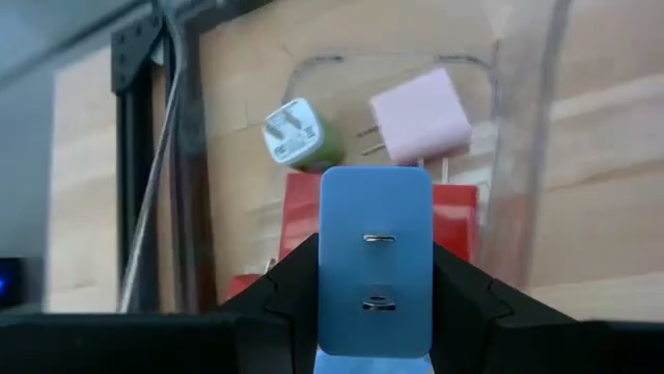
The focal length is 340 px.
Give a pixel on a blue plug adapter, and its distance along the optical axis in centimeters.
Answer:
[376,261], 8.1 centimeters

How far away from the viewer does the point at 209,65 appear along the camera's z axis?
279 millimetres

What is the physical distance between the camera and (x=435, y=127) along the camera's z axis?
6.85 inches

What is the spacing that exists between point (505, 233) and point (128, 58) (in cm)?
31.7

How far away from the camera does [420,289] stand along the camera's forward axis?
0.08 meters

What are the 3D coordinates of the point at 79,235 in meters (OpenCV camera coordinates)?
(-0.234, 0.041, 0.304)

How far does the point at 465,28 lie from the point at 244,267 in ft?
0.70

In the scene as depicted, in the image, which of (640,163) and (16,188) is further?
(16,188)

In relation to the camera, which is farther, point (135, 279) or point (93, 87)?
point (93, 87)

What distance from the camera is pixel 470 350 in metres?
0.07

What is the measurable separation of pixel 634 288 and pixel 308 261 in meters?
0.17

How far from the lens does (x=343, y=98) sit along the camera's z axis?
230 millimetres

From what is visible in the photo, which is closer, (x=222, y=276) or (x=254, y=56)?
(x=222, y=276)

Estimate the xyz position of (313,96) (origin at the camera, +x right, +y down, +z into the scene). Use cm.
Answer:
(-1.5, -6.7, 23.9)

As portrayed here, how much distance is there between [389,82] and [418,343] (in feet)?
0.58

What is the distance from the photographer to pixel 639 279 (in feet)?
0.52

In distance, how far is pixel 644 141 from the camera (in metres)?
0.17

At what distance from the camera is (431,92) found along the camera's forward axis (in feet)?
0.58
